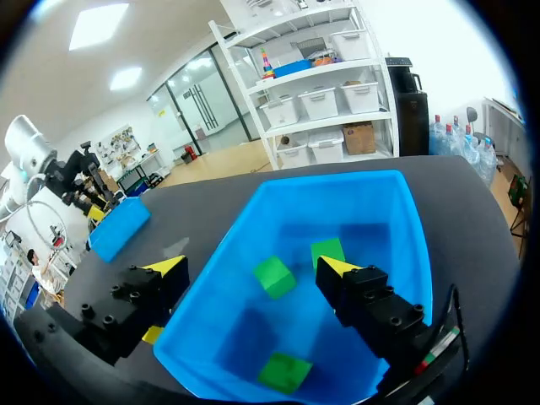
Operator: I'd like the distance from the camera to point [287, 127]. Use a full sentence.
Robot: In camera coordinates, point [287, 127] has a depth of 132.9 cm.
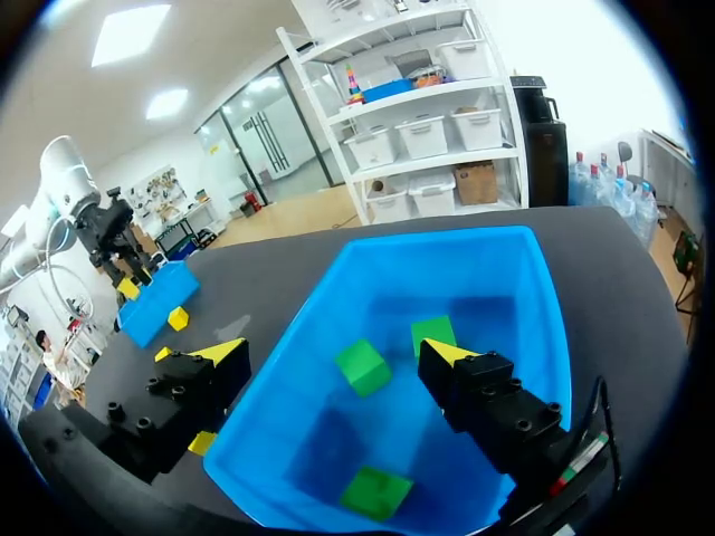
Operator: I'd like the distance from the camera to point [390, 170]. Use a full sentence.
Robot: In camera coordinates, point [390, 170] has a depth of 130.2 cm.
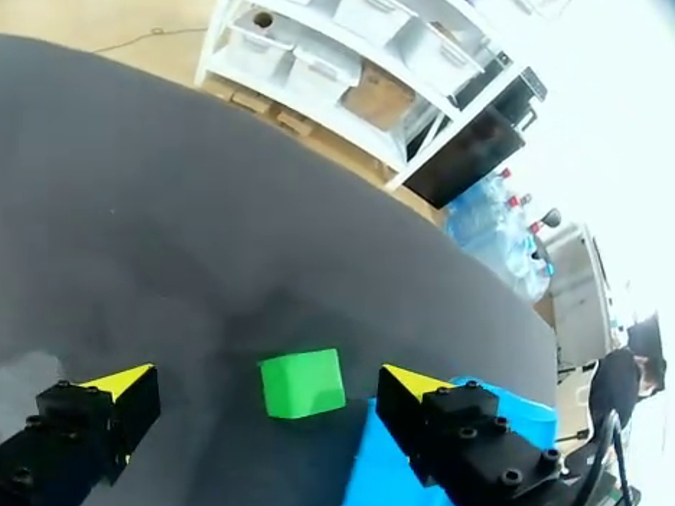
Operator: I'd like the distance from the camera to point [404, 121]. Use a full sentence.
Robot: In camera coordinates, point [404, 121] has a depth of 158.8 cm.
